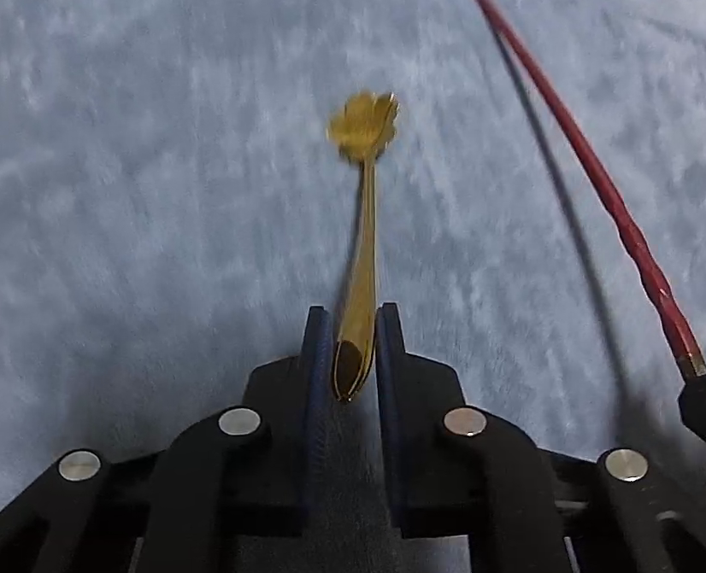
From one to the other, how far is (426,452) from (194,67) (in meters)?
0.171

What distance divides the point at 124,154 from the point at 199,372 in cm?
8.3

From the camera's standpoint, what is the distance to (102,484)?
70 millimetres

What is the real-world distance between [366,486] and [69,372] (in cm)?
9.8

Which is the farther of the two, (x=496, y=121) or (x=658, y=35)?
(x=658, y=35)

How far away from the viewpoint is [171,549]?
0.059m

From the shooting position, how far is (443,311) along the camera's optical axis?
176mm

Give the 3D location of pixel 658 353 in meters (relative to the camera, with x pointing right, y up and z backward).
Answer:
(0.121, -0.032, -0.185)

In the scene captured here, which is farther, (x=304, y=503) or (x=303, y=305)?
(x=303, y=305)

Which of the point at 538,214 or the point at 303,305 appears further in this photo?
the point at 538,214

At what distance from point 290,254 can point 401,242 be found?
0.039m

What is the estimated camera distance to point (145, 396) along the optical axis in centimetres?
15.2

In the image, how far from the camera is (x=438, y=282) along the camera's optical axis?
179mm

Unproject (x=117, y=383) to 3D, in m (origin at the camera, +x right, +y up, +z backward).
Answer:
(-0.072, -0.033, -0.151)

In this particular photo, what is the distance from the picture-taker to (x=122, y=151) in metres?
0.173

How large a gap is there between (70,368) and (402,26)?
0.192 m

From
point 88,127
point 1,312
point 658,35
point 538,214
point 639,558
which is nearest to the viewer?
point 639,558

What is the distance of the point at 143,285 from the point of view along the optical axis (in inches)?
6.35

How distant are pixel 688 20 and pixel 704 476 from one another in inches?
10.96

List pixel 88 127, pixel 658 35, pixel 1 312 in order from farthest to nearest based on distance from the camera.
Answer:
pixel 658 35 → pixel 88 127 → pixel 1 312

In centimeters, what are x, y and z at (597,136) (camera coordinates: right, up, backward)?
(11.2, 6.4, -21.3)

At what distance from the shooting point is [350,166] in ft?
0.611

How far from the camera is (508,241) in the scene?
0.617 feet
